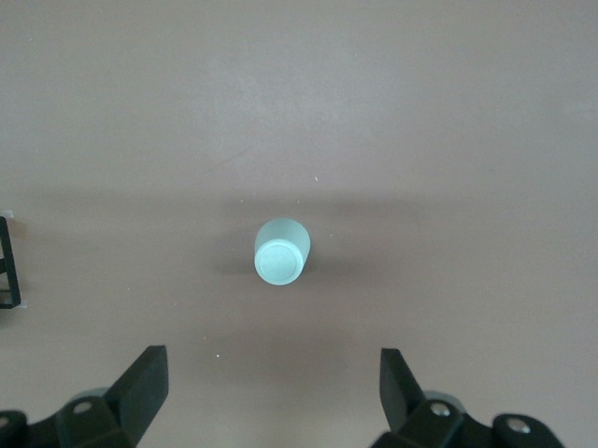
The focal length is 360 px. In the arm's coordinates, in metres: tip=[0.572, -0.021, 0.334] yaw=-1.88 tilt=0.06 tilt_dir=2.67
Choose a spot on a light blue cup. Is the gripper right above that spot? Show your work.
Light blue cup: at (283, 243)
Spot straight below the gripper: (292, 231)
Error right in the image ~ -0.010 m
Error up in the image ~ -0.006 m
Image right, in the arm's axes = (cos(yaw), sin(yaw)) = (cos(-1.88), sin(-1.88)) = (-0.304, -0.953)
Image up, in the arm's axes = (-sin(yaw), cos(yaw)) = (0.953, -0.304)
Move = error right * image right + error up * image up = -0.010 * (-0.304, -0.953) + (-0.006) * (0.953, -0.304) = (-0.003, 0.011) m
New position = tip + move = (0.572, -0.021) + (-0.003, 0.011) = (0.569, -0.010) m
Distance to move = sqrt((-0.003)**2 + 0.011**2) = 0.011 m
Lined up (within 0.02 m)? 0.011 < 0.02, so yes
